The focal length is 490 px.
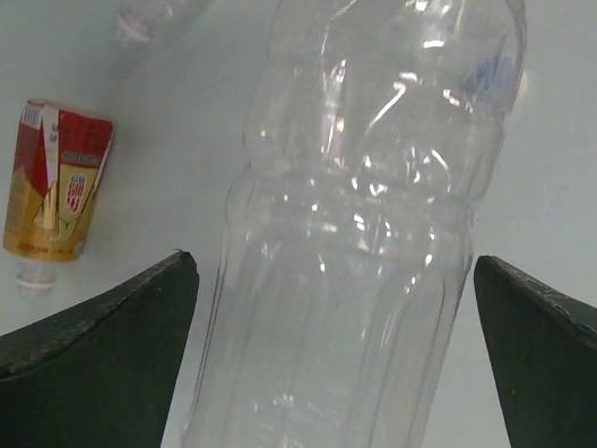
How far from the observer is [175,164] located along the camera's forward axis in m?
0.44

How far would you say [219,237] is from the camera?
1.341 ft

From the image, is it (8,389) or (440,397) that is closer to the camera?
(8,389)

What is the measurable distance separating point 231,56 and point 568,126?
26.9 centimetres

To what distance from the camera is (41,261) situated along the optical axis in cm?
45.9

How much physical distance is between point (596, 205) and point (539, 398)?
0.21 metres

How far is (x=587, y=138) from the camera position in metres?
0.27

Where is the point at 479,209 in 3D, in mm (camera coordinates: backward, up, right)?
(-302, 9, 116)

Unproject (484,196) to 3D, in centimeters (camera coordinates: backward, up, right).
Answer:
(-30.0, 1.8, 11.8)

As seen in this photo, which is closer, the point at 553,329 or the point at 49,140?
the point at 553,329

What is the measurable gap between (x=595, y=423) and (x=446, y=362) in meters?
0.24

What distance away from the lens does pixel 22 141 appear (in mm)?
443

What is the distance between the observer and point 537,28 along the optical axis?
286 millimetres

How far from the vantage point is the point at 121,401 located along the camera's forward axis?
0.11 m

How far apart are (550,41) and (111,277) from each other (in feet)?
1.36

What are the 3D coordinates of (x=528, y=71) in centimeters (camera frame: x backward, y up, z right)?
(-28.8, 9.5, 14.4)

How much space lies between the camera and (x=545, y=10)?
28.4cm

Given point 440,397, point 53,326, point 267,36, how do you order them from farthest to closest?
point 267,36 → point 440,397 → point 53,326

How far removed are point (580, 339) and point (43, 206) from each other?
1.479 ft

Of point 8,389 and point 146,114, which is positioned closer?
point 8,389

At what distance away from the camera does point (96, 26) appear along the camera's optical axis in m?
0.50

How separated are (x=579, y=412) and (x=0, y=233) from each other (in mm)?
624

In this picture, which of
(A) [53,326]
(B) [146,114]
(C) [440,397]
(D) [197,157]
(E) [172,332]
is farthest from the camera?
(B) [146,114]
